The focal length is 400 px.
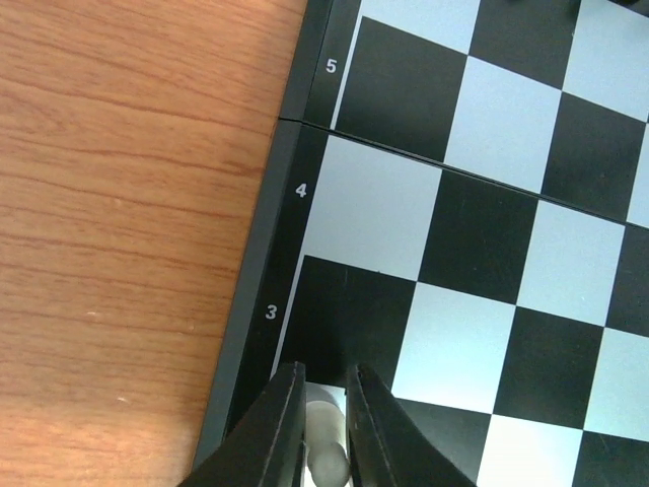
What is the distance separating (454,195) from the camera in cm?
11.0

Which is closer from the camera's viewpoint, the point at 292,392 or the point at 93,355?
the point at 292,392

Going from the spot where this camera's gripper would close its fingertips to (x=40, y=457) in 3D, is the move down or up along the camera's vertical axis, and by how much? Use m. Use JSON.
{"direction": "down", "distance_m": 0.021}

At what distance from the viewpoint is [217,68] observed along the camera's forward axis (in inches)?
4.40

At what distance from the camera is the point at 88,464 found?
0.11 meters

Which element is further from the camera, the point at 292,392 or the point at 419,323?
the point at 419,323

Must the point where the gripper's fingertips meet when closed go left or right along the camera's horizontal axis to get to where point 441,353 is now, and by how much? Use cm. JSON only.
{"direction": "right", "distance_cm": 3.2}

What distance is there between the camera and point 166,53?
0.358 feet

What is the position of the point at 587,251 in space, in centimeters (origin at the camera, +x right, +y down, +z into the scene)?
(8.0, 0.2, 11.8)

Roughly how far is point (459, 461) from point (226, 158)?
0.11m

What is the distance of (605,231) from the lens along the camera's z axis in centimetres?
11.9

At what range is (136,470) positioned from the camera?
10.8 centimetres

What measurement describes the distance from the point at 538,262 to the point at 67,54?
143mm

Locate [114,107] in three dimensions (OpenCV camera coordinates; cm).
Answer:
(-5.6, -3.7, 10.7)

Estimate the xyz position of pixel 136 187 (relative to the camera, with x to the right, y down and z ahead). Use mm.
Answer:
(-50, -16, 108)

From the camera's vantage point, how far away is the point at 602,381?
0.12m

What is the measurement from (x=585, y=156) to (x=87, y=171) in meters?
0.14

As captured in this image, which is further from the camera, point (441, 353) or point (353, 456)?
point (441, 353)

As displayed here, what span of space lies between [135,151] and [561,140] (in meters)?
0.12

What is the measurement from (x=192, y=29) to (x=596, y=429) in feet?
0.55

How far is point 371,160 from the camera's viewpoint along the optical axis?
10.5cm

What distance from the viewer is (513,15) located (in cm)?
11.3

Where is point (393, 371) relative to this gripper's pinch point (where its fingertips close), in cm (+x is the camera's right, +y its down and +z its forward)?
(1.8, -0.1, 1.1)

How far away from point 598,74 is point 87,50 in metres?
0.15

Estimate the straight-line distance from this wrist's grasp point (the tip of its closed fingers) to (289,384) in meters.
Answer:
0.02
